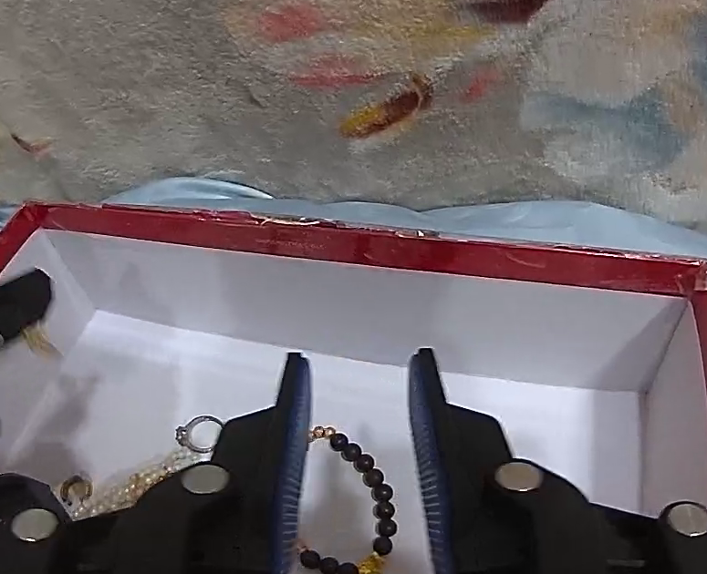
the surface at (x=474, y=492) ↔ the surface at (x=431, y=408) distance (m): 0.021
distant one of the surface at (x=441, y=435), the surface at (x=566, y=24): surface at (x=566, y=24)
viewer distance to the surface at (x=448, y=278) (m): 0.212
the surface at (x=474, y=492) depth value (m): 0.080
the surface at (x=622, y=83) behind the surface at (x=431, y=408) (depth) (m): 0.124
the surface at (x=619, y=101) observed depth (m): 0.232
